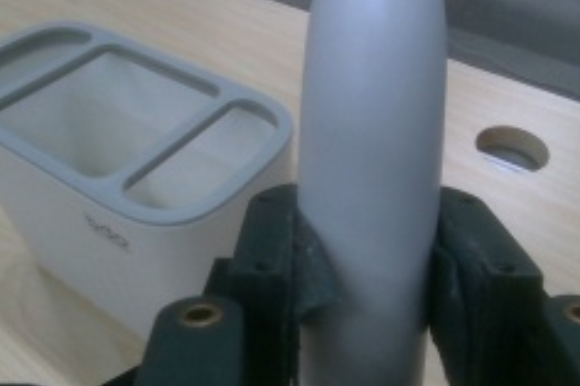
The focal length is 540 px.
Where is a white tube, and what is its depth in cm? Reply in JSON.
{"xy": [374, 50], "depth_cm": 8.1}
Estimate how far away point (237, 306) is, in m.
0.07
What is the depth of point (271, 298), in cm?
7.4
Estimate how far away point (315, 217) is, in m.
0.09
